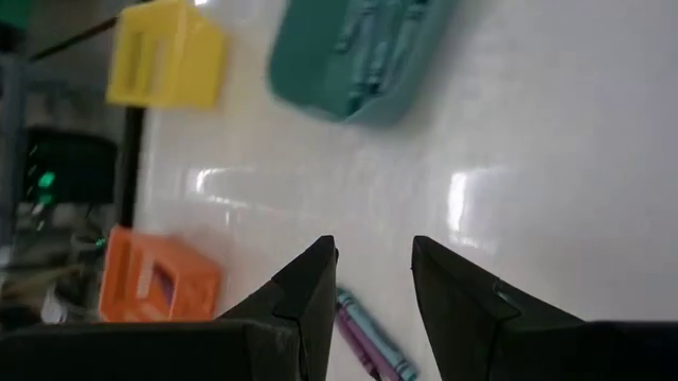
I need to know: is the surface at (420,21) over 400 millimeters from the camera? Return a boolean.
Answer: False
The surface at (377,46) — depth (millimeters)? Just the number.
Answer: 269
How far apart are the surface at (420,21) and the surface at (463,287) in real space, point to point (millimeters)? Just the number.
Answer: 232
How far is the surface at (265,239) away from the surface at (622,166) (millimeters)? Just the number.
Answer: 276
Under 200 millimeters from the camera, the surface at (463,287)? Return a boolean.
Answer: True
Find the real distance, not the image one, between the surface at (207,141) and the surface at (582,49). Give it in millimeters. Just the number.
Answer: 360
